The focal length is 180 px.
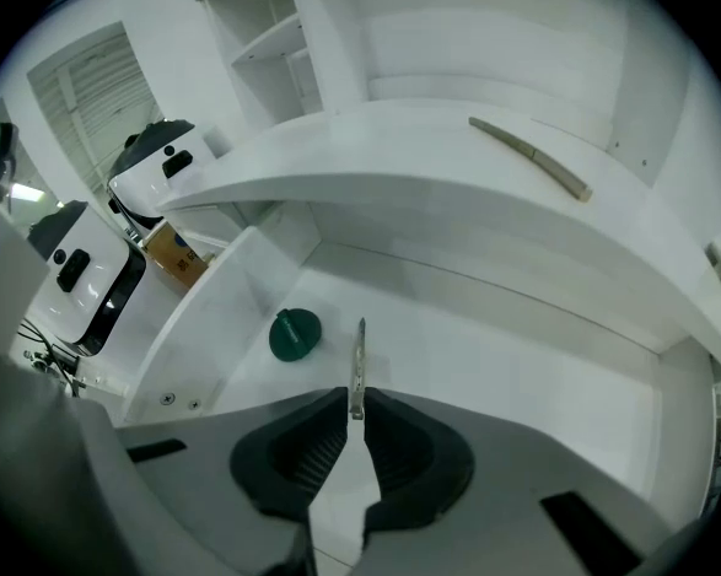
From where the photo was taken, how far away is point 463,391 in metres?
0.13

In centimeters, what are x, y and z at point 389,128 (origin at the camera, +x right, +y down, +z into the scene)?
(2.5, -13.2, 12.6)

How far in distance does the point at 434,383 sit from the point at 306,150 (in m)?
0.20

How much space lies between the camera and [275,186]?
92 millimetres

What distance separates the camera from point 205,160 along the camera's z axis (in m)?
0.69

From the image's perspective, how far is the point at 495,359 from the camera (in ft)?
0.45

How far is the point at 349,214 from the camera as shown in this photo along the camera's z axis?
0.20 meters

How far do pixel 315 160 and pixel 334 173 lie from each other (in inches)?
1.27

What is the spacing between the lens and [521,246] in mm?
131

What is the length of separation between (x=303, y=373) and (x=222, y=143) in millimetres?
1342

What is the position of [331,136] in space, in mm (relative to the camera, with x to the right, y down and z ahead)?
(-24, -131, 135)

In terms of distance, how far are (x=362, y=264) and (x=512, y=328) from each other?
0.561 ft

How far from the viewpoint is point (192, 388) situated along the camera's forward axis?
124 mm

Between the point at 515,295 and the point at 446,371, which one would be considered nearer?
the point at 446,371

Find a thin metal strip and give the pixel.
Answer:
(356, 361)

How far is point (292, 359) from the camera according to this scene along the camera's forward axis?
0.512 feet

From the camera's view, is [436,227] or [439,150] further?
[436,227]

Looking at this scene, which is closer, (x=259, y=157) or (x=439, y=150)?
(x=439, y=150)
